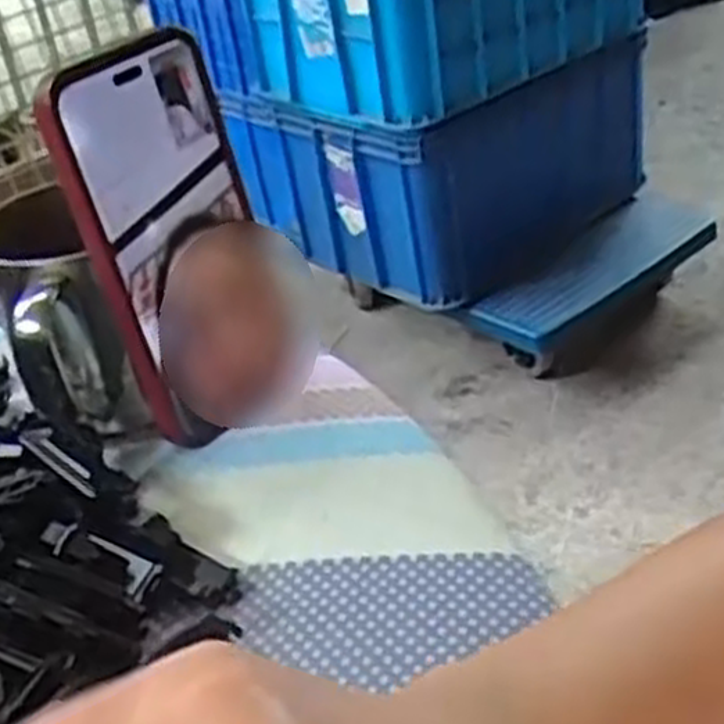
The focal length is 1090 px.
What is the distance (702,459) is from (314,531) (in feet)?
4.465

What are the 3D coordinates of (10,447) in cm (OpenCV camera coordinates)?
(-14.4, 3.5, 45.4)

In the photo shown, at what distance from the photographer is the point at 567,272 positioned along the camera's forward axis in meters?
1.947

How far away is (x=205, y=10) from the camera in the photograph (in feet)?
8.102

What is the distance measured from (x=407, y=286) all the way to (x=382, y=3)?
1.696 feet

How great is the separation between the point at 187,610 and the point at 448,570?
0.301ft

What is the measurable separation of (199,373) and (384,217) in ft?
4.584

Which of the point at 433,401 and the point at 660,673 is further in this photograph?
the point at 433,401

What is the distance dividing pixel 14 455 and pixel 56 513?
0.059 m

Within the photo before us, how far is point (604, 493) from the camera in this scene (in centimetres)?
161.8

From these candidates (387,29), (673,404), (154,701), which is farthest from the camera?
(673,404)

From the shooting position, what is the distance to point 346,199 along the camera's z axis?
1.910 meters

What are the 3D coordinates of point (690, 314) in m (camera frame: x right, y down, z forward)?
(0.612, -0.089, 2.014)

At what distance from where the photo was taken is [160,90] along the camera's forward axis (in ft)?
1.407

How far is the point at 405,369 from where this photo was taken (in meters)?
2.032

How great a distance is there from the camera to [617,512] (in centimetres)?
157.8

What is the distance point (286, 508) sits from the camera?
426mm

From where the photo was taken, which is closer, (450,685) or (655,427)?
(450,685)

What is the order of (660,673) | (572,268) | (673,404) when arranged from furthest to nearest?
(572,268)
(673,404)
(660,673)

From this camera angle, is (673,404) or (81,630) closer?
(81,630)

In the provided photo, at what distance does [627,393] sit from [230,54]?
4.086 ft

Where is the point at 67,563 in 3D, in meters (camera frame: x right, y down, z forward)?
(-0.103, 0.070, 0.387)

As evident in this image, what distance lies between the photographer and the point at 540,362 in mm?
1840
